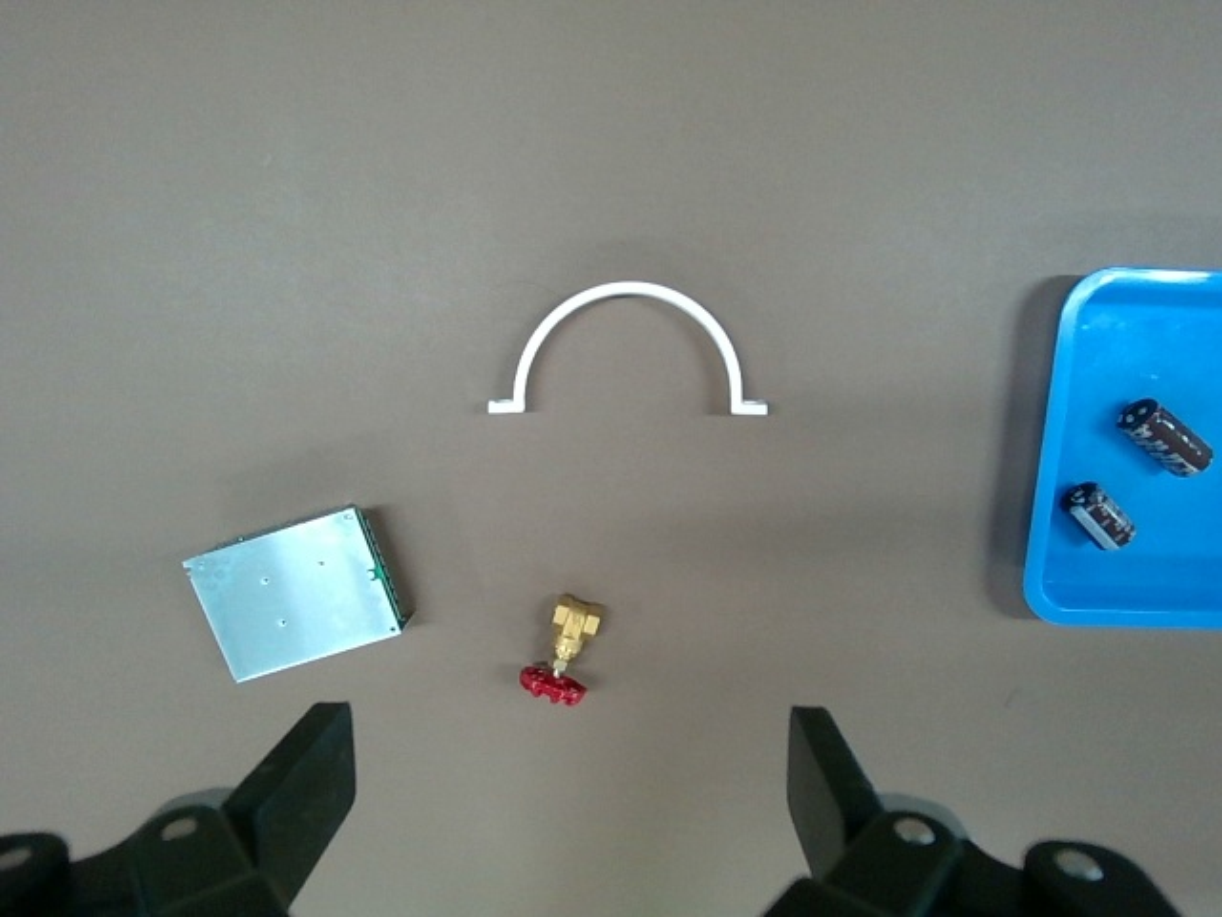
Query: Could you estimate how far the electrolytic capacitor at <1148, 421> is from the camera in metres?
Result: approximately 0.531 meters
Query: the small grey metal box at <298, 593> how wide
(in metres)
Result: approximately 0.132 meters
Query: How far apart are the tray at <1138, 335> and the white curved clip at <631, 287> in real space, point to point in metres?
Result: approximately 0.384 meters
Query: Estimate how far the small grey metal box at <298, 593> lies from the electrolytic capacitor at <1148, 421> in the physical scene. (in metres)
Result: approximately 0.624 meters
